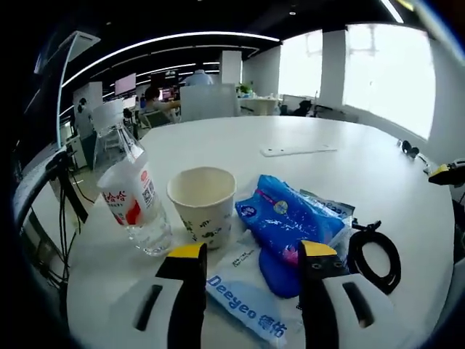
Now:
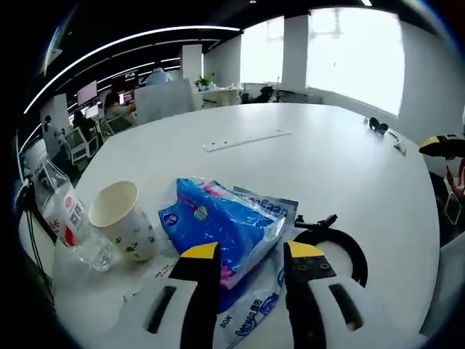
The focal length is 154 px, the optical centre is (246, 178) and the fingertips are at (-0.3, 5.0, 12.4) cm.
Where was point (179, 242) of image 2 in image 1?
[260, 232]
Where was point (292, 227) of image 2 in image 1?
[350, 227]
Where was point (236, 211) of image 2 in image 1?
[314, 208]
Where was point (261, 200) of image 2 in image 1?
[326, 202]
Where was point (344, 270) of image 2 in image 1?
[383, 268]
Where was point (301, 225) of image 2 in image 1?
[356, 226]
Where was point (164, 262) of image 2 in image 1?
[241, 250]
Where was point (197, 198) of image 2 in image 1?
[278, 193]
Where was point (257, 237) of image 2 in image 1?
[336, 231]
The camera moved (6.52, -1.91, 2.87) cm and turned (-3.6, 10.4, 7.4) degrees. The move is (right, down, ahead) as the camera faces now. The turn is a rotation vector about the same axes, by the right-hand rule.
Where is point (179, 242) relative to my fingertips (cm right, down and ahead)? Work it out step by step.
Same point in image 1: (260, 232)
Lens distortion: too large to triangulate
Depth by eye ≈ 14.6 cm
Right of the camera ≈ -7.2 cm
Down from the camera ≈ 6.9 cm
From the fingertips = (right, down, depth) - fingertips = (-7.2, 6.9, 14.6) - (-0.3, 5.0, 12.4) = (-6.9, 1.9, 2.2) cm
Would closing now pinch that exact spot? no
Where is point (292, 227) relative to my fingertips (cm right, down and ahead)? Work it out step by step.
Same point in image 1: (350, 227)
Lens distortion: too large to triangulate
Depth by eye ≈ 17.5 cm
Right of the camera ≈ 5.6 cm
Down from the camera ≈ 6.0 cm
From the fingertips = (right, down, depth) - fingertips = (5.6, 6.0, 17.5) - (-0.3, 5.0, 12.4) = (5.9, 1.0, 5.1) cm
Would closing now pinch that exact spot? no
